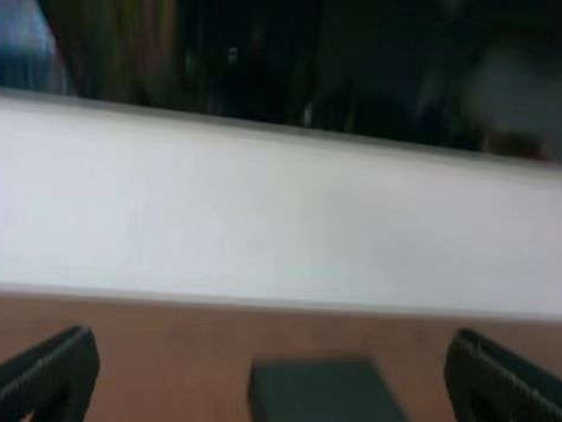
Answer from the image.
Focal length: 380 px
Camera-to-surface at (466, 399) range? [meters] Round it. 0.09 m.
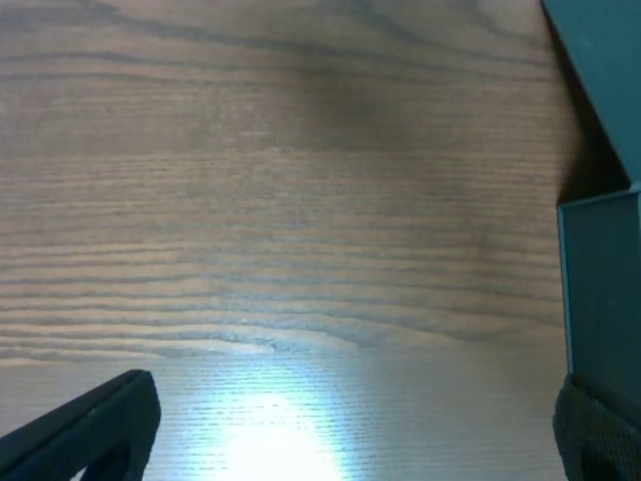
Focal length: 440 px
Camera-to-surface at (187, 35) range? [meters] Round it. 0.32 m.
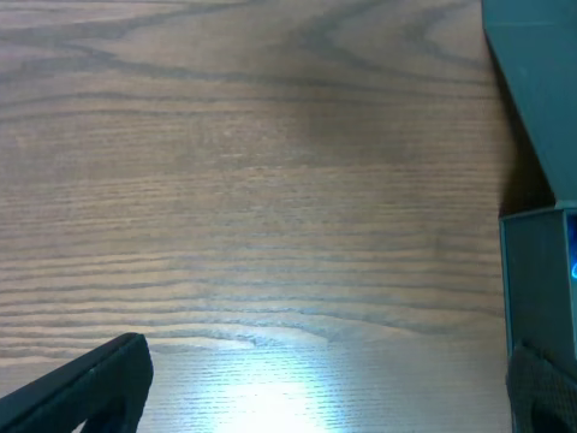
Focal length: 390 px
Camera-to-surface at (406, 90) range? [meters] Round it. 0.32 m.
